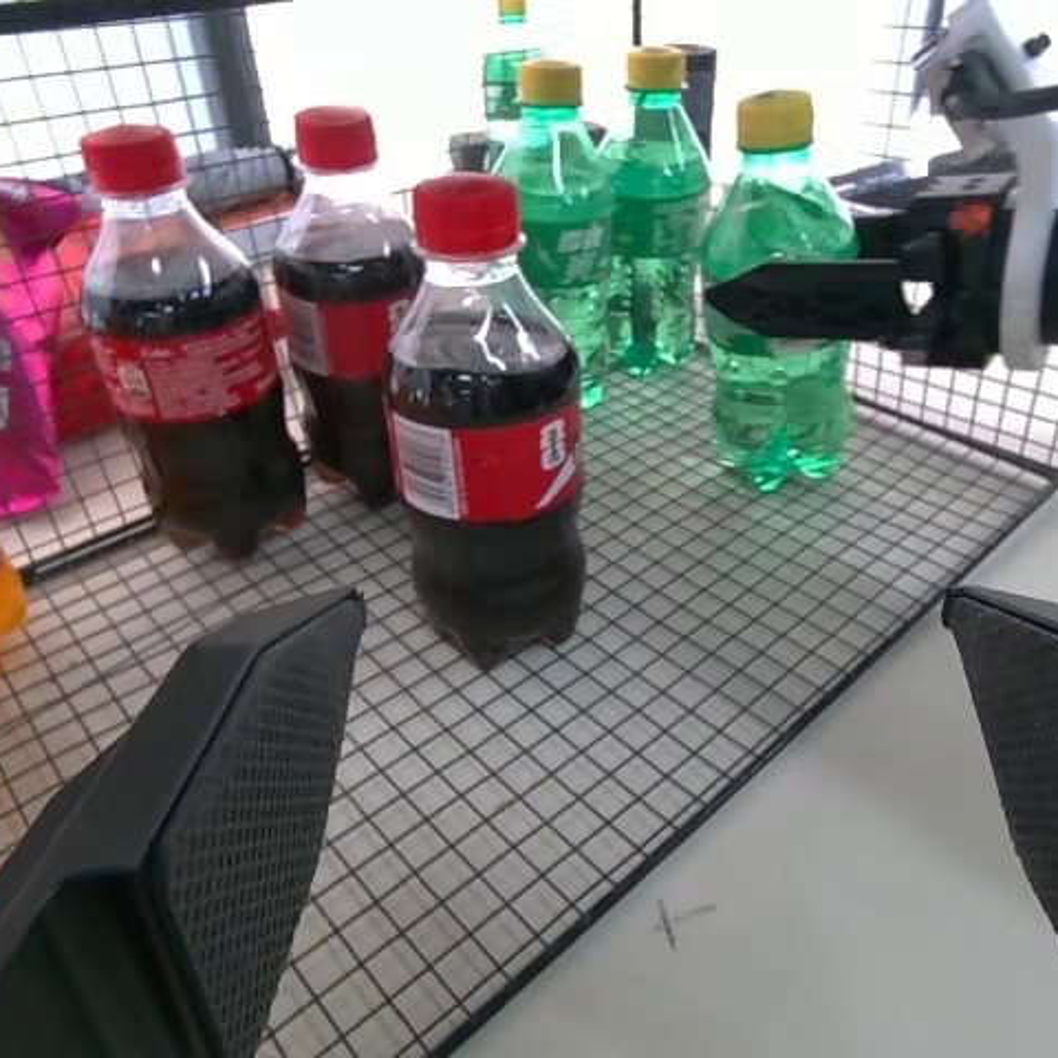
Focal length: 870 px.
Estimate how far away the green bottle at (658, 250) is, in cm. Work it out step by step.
Real span ≈ 15.5 cm
Edge pixels: (651, 49), (663, 363)
Span in pixels = √((663 − 651)² + (363 − 49)²) = 314 px
Distance from the camera = focal length × real span ÷ span in pixels = 870 × 15.5 ÷ 314 = 42.9 cm
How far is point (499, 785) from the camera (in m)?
0.267
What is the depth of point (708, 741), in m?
0.278
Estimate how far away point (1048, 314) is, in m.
0.270
